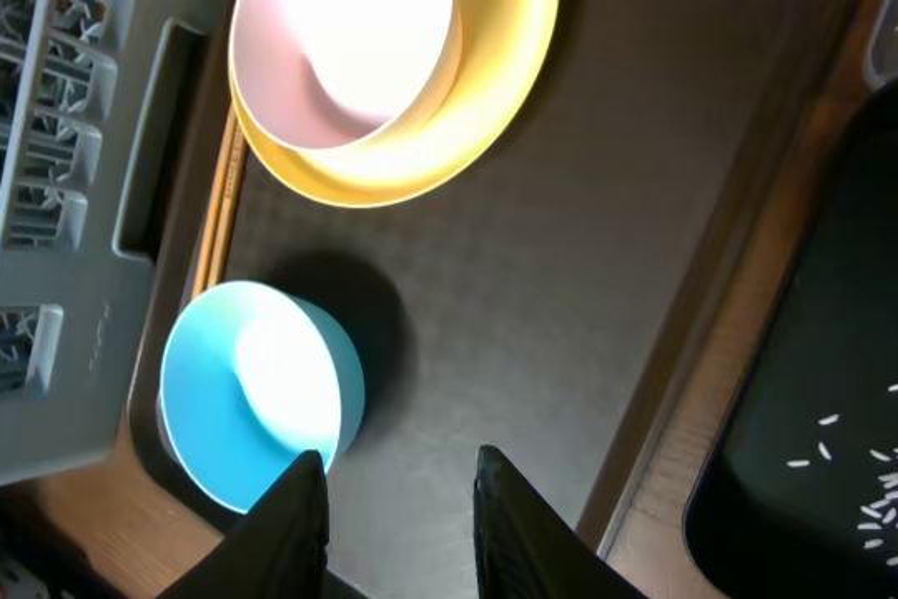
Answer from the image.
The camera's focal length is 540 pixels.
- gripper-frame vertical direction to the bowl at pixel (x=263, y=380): down
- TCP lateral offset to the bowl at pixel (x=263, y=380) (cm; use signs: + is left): 8
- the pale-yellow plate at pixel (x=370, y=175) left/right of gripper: left
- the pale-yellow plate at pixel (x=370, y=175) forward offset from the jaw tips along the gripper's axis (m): 0.22
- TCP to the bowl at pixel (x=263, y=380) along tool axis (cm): 20
